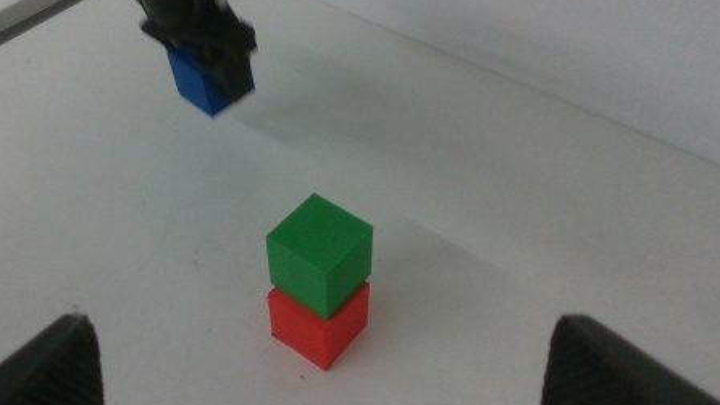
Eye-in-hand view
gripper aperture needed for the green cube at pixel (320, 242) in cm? 6.8 cm
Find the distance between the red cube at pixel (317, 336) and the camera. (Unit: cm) 48.8 cm
